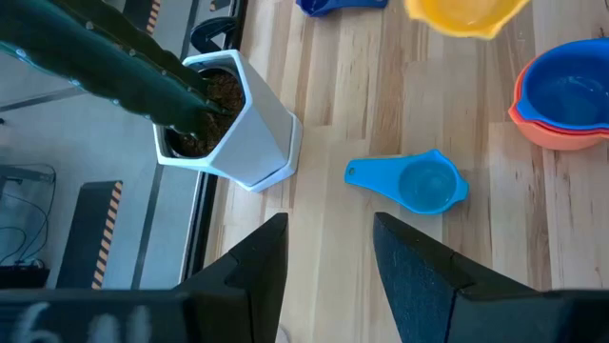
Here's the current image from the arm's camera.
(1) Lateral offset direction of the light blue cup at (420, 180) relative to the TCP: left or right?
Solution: Right.
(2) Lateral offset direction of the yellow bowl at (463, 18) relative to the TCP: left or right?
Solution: Right.
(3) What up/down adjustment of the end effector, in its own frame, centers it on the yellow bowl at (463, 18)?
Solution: Shift 3.3 inches up.
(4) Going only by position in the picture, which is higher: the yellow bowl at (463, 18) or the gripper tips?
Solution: In the picture, the yellow bowl at (463, 18) appears higher than the gripper tips.
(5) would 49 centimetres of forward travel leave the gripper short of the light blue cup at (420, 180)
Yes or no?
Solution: no
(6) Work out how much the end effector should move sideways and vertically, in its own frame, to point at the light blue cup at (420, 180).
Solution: Shift 4.4 inches right and 2.5 inches down.
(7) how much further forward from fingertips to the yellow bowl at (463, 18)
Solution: Looks like 5.1 inches.
